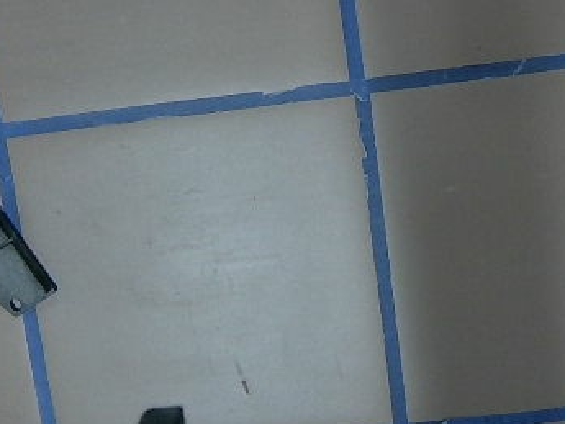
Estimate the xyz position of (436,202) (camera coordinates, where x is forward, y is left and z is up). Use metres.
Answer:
(0.497, -0.102, 0.006)

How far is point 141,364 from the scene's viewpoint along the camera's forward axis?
54.1 centimetres

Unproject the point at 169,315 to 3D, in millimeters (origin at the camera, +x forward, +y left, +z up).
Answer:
(532, 76, -69)

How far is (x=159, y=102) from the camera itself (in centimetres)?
50.0

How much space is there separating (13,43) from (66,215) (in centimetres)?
11.7

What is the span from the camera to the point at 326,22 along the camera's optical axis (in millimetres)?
478

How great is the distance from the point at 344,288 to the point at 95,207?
174mm

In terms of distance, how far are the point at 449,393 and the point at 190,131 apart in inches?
9.84

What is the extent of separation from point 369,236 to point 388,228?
1.4 cm

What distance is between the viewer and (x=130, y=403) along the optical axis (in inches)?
21.59

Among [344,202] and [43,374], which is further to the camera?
[43,374]

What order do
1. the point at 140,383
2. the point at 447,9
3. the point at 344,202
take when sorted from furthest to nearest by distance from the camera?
1. the point at 140,383
2. the point at 344,202
3. the point at 447,9

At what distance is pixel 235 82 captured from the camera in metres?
0.492

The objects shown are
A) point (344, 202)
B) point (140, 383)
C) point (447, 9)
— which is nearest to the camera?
point (447, 9)

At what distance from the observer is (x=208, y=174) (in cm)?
50.8

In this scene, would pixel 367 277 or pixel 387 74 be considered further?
pixel 367 277

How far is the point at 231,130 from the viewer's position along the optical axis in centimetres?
50.0

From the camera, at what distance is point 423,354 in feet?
1.708

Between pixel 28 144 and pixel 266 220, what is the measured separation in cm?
16.3

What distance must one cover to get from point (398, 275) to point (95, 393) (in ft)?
0.734

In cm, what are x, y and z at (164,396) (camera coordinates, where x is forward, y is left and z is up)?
(54.5, 8.0, -12.6)

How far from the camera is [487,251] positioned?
0.501m
